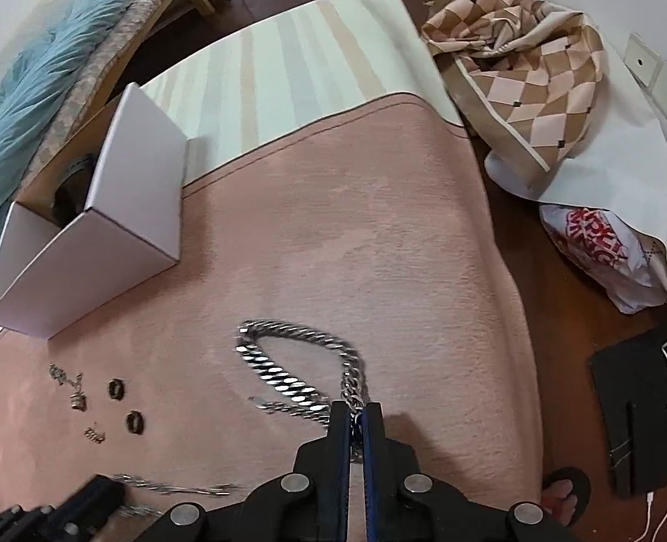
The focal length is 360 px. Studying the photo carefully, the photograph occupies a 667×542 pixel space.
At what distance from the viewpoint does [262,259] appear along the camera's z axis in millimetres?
179

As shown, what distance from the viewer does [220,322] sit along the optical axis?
0.17 meters

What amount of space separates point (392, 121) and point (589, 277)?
0.52m

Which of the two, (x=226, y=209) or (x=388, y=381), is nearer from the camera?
(x=388, y=381)

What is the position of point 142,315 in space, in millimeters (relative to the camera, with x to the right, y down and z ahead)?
(-118, 24, 196)

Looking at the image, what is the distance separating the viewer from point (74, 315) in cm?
21.4

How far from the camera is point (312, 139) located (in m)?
0.20

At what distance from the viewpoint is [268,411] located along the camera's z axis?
0.15m

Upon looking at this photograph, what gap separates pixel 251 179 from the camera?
206 mm

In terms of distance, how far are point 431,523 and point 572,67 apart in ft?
2.07

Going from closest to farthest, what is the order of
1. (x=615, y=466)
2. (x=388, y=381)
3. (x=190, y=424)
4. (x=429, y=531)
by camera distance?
(x=429, y=531)
(x=388, y=381)
(x=190, y=424)
(x=615, y=466)

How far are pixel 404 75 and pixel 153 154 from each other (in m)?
0.17

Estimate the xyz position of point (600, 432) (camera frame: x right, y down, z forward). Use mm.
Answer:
(422, 240, 400)

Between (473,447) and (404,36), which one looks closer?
(473,447)

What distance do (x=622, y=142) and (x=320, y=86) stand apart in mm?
500

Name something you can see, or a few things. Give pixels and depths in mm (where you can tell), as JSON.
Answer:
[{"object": "open white box", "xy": [86, 252], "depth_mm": 163}, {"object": "chunky silver chain", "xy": [287, 377]}]

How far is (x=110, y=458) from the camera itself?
0.17 m

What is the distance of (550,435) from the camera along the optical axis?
0.43 metres
